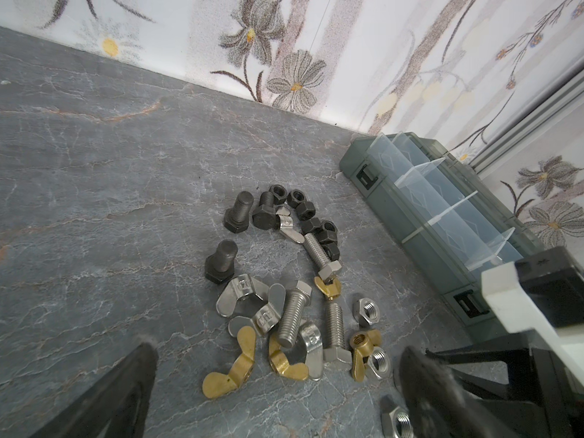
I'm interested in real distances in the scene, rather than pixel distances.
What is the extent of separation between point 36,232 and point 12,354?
0.259ft

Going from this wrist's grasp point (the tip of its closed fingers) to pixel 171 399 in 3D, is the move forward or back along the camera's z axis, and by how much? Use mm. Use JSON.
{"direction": "forward", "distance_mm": 61}

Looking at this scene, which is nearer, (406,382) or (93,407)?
(93,407)

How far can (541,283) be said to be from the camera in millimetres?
147

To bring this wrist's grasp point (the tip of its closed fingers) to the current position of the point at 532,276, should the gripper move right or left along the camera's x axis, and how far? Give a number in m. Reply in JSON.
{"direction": "right", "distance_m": 0.145}

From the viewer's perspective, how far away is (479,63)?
509mm

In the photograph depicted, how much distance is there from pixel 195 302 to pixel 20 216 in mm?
142

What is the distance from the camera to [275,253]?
0.829 ft

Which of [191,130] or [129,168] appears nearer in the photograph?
[129,168]

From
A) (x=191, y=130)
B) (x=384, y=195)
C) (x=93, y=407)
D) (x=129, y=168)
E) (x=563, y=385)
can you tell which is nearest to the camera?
(x=93, y=407)

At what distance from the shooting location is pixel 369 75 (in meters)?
0.467

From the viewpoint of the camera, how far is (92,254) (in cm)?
17.8

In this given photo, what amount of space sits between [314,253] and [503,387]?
19.0 centimetres

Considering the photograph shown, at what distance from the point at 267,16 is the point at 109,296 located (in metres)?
0.393

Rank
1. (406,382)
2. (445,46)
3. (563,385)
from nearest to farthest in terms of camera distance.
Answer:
(406,382)
(563,385)
(445,46)

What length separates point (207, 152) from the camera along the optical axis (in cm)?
28.9

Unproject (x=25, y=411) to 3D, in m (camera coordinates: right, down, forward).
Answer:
(-0.145, 0.097, 0.125)

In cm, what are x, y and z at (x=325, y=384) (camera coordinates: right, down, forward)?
(2.7, 12.7, 20.5)

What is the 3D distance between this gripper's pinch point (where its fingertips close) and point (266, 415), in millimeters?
114

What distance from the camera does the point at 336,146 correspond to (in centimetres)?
42.9

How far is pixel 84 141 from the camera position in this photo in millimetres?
226

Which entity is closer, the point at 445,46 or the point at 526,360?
the point at 526,360

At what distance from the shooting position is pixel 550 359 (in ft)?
0.601

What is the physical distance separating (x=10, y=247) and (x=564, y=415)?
36.6cm

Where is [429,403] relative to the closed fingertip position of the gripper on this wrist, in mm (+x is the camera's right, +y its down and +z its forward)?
(49, 4, -16)

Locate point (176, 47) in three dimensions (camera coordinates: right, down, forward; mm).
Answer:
(-173, -239, 352)

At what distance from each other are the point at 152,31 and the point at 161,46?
0.062 feet
